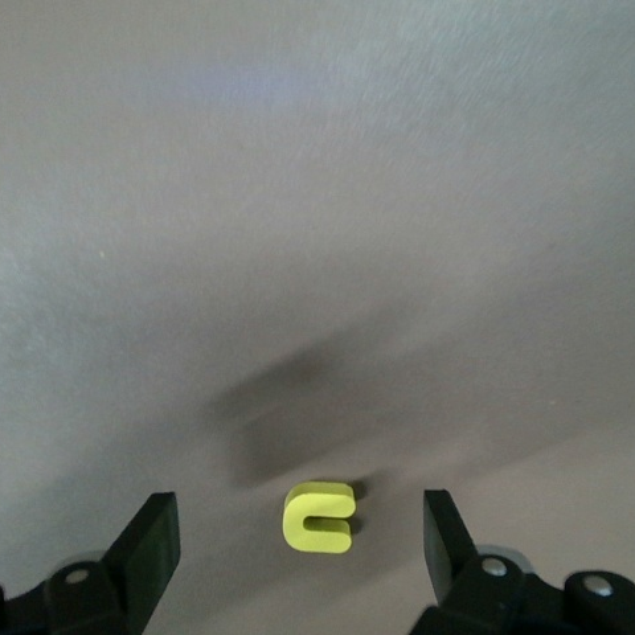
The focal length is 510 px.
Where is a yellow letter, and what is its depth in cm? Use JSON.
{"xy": [315, 503], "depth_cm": 17.2}
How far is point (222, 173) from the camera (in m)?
0.151
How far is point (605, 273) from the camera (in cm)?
16.3
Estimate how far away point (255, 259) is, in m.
0.158
